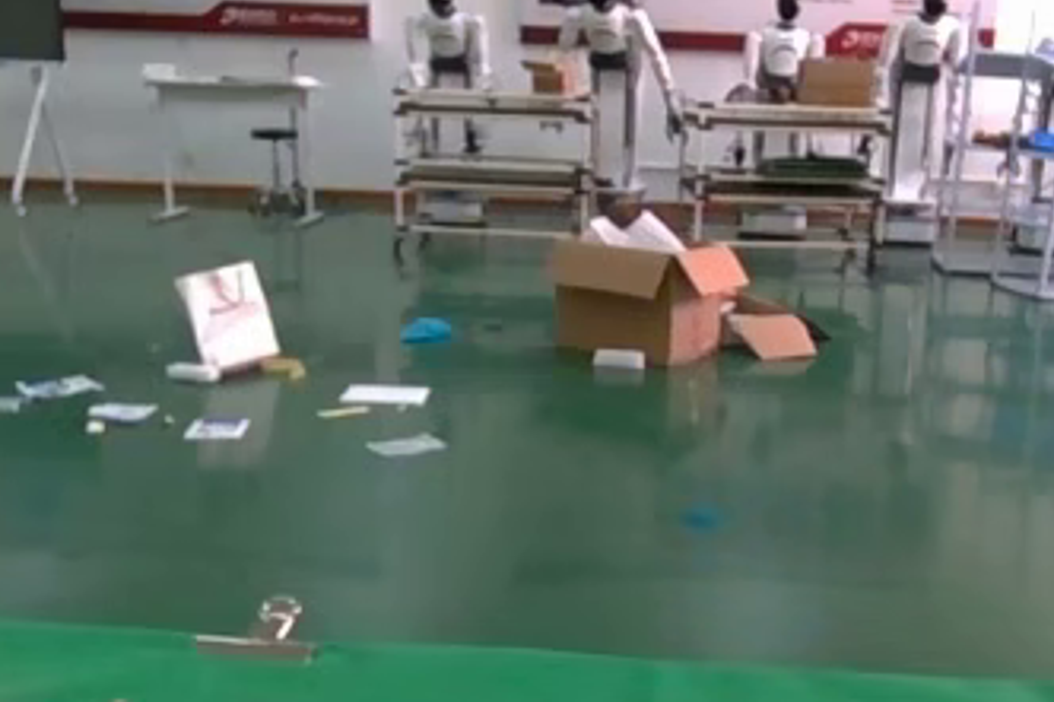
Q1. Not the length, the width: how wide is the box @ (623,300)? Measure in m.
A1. 0.35

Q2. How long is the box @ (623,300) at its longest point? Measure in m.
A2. 0.58

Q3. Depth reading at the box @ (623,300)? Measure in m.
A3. 4.28

